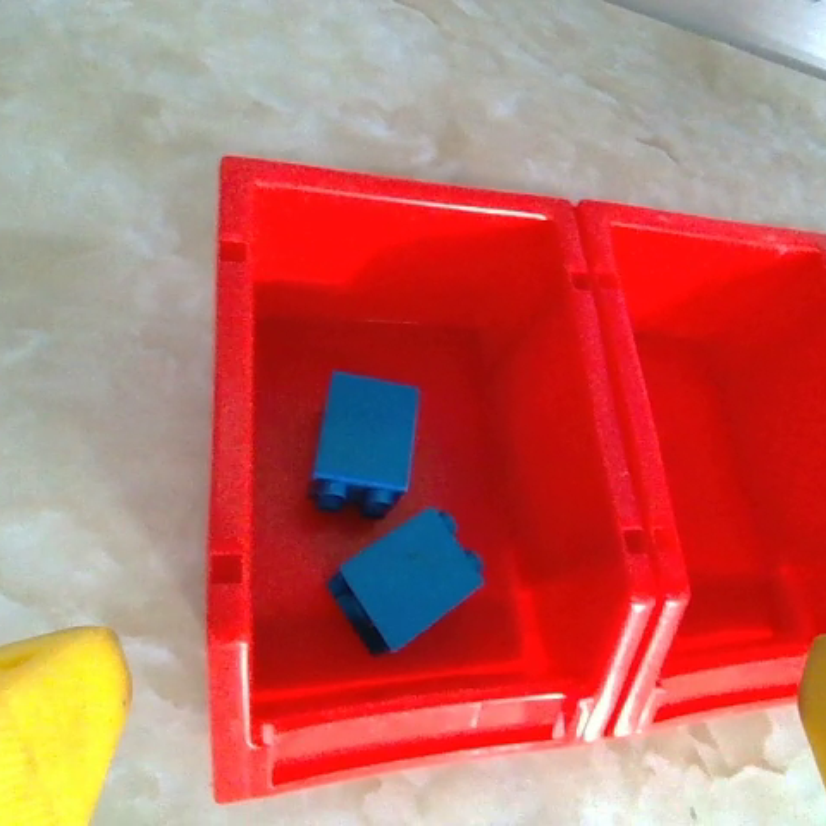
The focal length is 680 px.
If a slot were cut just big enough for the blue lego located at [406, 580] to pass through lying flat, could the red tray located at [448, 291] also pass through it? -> no
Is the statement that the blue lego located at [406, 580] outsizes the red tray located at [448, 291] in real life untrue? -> yes
